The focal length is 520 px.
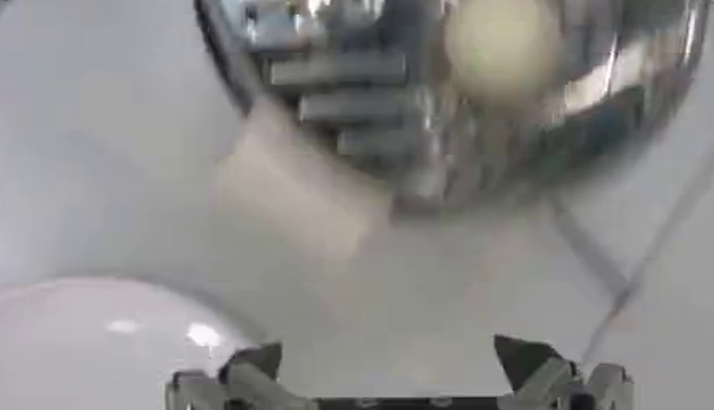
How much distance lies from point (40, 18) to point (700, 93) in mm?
637

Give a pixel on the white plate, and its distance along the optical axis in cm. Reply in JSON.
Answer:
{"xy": [27, 356], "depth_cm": 39.8}

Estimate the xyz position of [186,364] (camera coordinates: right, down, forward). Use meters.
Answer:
(-0.138, 0.129, 0.418)

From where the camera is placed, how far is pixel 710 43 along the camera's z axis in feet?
1.831

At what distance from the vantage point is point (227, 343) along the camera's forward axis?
1.372 ft

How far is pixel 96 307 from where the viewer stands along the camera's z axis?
403mm

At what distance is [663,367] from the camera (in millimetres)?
525

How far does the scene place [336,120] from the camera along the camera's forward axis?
31.8 cm

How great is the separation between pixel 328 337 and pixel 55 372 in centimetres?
21.8

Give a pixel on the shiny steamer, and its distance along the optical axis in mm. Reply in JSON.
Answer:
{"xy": [475, 115], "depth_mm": 333}

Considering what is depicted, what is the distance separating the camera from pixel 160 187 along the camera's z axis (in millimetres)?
435

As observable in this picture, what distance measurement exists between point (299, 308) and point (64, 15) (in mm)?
308

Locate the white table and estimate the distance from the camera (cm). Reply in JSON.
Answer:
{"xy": [43, 163], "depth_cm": 41.9}

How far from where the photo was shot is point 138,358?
0.414 m

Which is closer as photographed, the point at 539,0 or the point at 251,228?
the point at 539,0

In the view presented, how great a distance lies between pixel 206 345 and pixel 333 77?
0.239 meters

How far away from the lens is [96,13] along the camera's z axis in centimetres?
43.4

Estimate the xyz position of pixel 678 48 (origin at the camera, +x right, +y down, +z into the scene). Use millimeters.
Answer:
(172, -84, 277)

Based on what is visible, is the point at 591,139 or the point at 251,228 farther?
the point at 251,228
